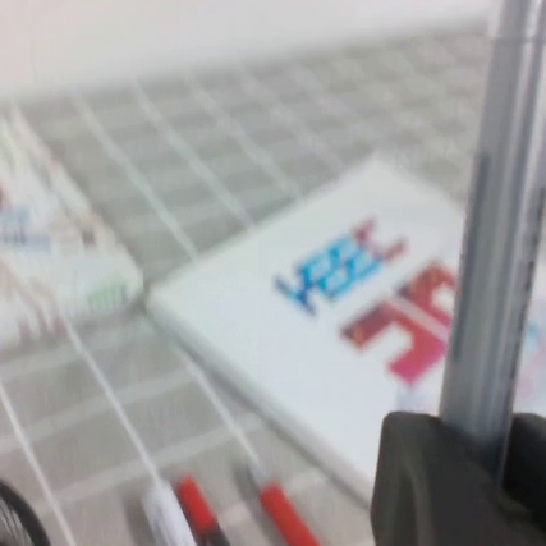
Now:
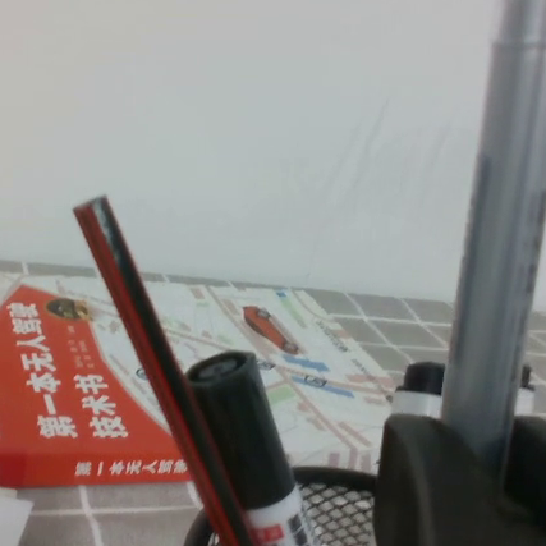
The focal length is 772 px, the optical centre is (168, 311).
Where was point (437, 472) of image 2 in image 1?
on the gripper
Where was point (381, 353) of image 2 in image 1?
[98, 174]
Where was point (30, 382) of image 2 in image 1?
out of view
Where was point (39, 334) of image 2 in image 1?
out of view
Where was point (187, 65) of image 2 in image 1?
out of view
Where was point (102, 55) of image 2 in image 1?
out of view
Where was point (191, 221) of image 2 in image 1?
out of view
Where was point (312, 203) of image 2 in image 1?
[2, 20]
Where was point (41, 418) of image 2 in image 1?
out of view
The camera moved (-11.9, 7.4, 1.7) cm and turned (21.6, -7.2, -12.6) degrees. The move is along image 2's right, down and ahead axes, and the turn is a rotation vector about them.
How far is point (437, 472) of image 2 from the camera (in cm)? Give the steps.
In image 1: it moves with the camera, so can't triangulate
Depth by eye ≈ 9.2 cm
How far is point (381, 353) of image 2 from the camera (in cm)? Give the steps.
In image 1: (98, 174)
Lens distortion: small
With the camera's turn undone = (98, 174) rotated by (-21.6, 7.2, 12.6) degrees = (195, 465)
Shift in x = 195 - 381 = -186 px
Pixels from centre = 195 - 168 = 27 px
Depth = (focal length * move right - pixels from centre * move ahead) / shift = (772 * (-11.9) - 27 * 1.7) / (-186) = (-9186.8 - 45.9) / (-186) = -9232.7 / (-186) = 49.6 cm
